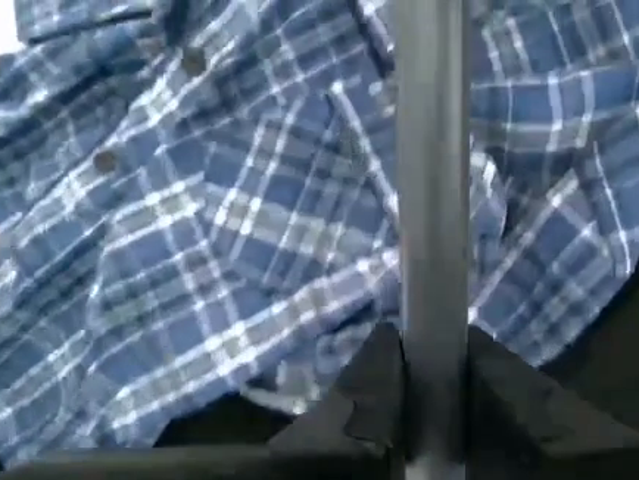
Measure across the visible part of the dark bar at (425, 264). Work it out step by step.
True size ~ 1.2 cm
Edge pixels: (402, 265), (469, 264)
Size in pixels = sqrt((469 - 402)**2 + (265 - 264)**2) = 67 px
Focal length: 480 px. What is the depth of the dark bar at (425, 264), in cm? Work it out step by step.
Distance from the camera = focal length * true size / size in pixels = 480 * 1.2 / 67 = 8.6 cm
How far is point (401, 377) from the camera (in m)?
0.078
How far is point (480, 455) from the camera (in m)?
0.082
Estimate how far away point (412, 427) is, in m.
0.087
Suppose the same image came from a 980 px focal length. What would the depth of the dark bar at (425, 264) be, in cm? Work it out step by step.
Distance from the camera = focal length * true size / size in pixels = 980 * 1.2 / 67 = 17.6 cm
